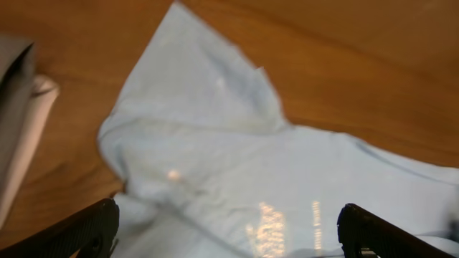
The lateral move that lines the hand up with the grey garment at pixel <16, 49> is sixteen centimetres to the left.
